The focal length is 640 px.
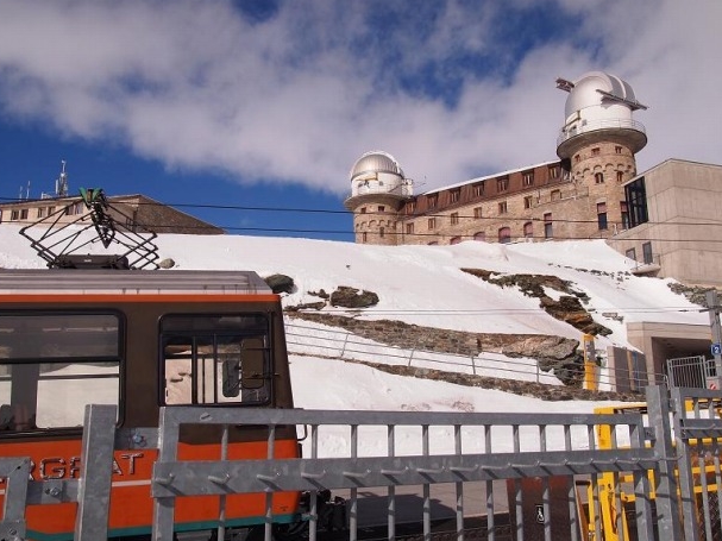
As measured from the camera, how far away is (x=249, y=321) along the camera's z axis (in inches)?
285

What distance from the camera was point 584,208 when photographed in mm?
67609

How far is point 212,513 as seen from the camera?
618cm

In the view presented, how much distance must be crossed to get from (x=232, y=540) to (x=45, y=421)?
280cm

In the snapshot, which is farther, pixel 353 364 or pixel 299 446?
pixel 353 364

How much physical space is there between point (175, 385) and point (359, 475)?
4305 millimetres

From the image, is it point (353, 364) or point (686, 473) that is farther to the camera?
point (353, 364)

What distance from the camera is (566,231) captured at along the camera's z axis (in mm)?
68971

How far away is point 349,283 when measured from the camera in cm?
3425

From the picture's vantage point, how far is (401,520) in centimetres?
957

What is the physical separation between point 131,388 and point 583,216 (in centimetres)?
6642

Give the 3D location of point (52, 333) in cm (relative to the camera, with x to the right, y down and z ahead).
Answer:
(-316, 65, 660)

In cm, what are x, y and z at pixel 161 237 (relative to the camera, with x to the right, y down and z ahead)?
(-1315, -219, 4240)

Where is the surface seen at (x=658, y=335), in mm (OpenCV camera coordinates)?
(16398, 3610, 35397)

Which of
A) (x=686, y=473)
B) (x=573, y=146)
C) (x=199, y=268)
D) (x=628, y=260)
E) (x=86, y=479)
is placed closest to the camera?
(x=86, y=479)

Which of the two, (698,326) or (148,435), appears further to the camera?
(698,326)

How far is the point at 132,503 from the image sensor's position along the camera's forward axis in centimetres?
638

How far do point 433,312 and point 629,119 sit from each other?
48.6 m

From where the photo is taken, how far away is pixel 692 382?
1368 inches

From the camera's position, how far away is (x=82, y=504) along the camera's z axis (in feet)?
8.27

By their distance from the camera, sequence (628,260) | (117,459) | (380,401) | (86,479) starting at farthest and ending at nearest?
1. (628,260)
2. (380,401)
3. (117,459)
4. (86,479)

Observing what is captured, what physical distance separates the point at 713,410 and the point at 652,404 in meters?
1.43

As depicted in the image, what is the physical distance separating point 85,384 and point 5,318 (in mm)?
1090
